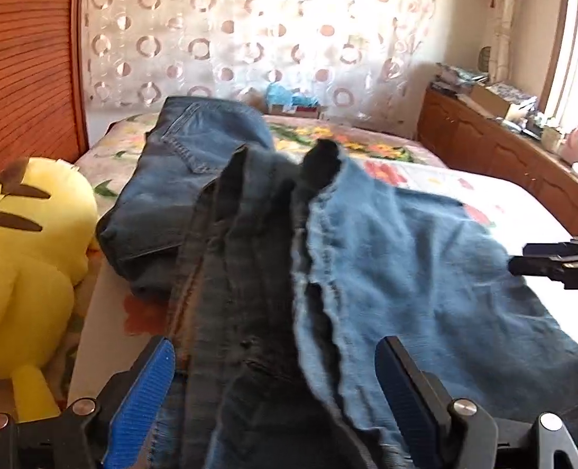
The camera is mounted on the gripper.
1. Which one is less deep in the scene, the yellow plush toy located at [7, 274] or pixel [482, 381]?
pixel [482, 381]
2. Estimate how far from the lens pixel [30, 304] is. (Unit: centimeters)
I'd estimate 30.9 cm.
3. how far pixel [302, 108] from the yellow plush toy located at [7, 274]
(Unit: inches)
My estimate is 70.0 in.
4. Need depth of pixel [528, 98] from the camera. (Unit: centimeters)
143.0 cm from the camera.
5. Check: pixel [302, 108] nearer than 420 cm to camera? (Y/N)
Y
